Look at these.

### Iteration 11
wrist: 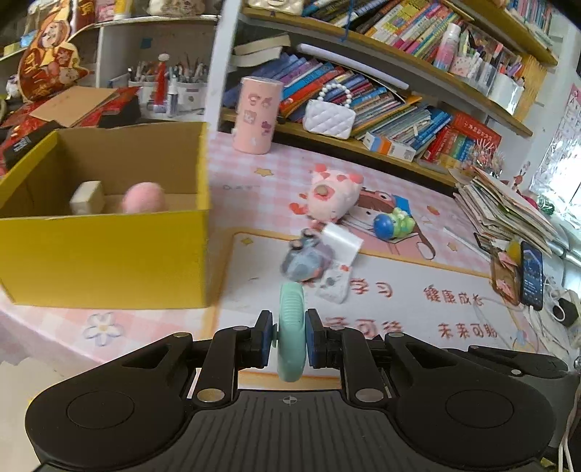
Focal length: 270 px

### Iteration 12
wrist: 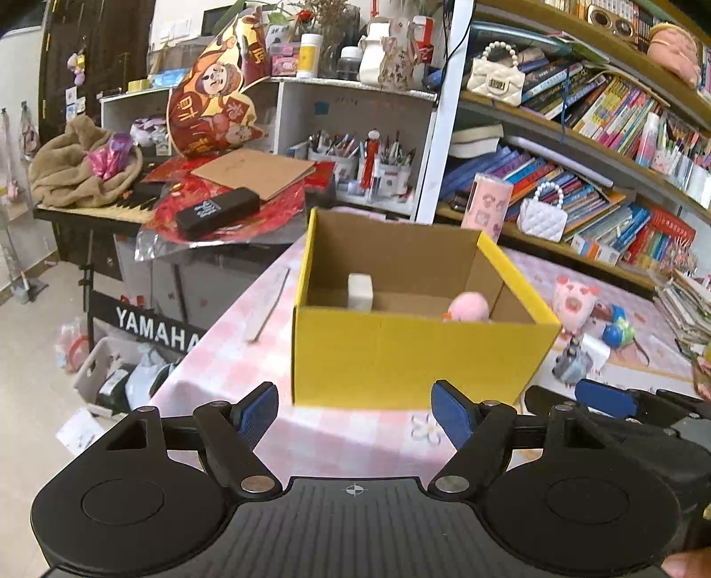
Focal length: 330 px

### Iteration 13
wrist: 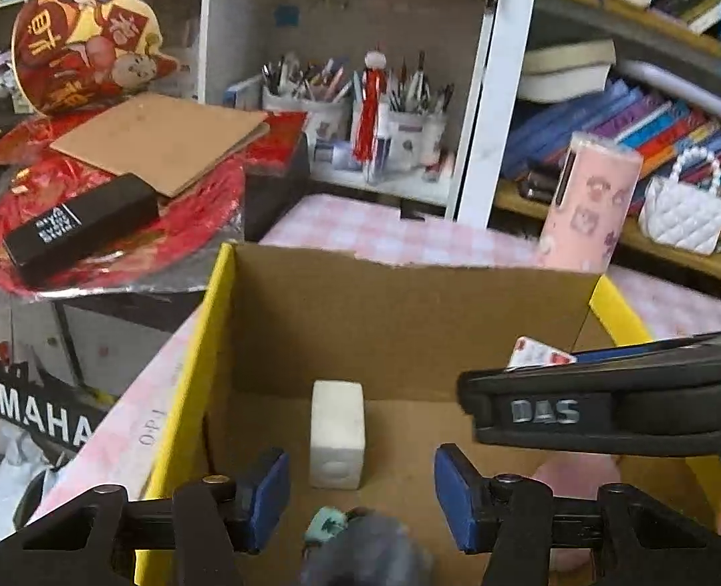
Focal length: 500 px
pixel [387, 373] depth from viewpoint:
33.5 centimeters
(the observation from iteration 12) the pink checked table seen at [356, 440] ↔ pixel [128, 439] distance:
23.9 centimeters
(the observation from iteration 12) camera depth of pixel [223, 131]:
72.6 centimeters
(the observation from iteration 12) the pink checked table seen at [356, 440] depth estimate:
28.7 centimeters
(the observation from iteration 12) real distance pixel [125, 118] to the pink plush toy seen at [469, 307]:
136.0 centimeters
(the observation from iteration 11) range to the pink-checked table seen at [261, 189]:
46.1 centimeters
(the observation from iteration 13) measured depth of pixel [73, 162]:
55.0 centimeters
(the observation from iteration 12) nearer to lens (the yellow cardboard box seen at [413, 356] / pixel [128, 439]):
pixel [128, 439]
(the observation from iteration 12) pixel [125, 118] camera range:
88.7 centimeters
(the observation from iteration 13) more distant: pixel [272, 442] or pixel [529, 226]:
pixel [529, 226]
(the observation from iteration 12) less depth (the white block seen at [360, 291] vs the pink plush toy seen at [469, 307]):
the pink plush toy
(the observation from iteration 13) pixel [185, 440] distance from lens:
17.2 centimeters
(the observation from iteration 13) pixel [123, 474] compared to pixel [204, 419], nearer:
pixel [204, 419]
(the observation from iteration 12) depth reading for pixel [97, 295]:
94.4 centimeters
